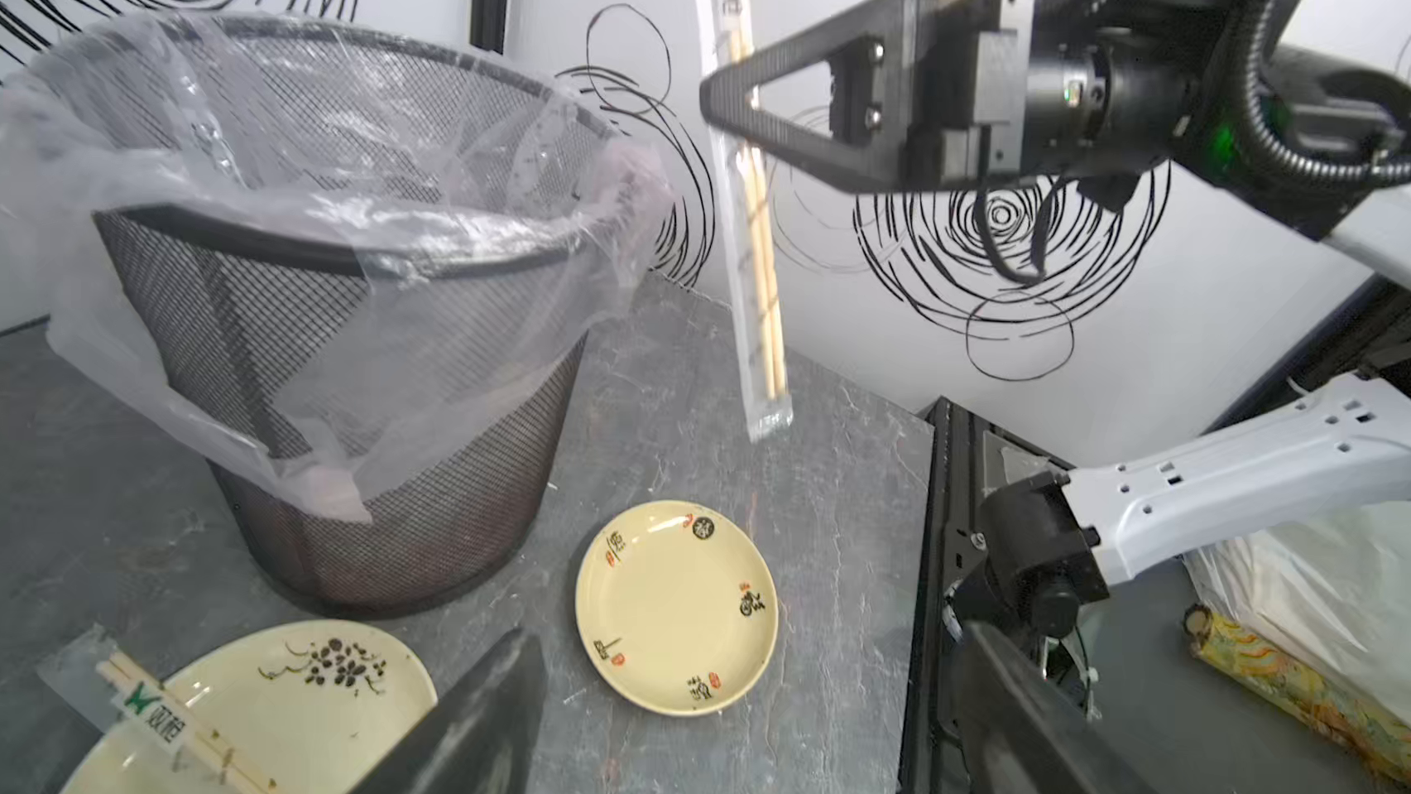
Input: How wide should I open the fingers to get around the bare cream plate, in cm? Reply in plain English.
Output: 15.2cm wide.
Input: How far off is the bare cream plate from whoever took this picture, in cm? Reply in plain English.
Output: Depth: 41.6cm.
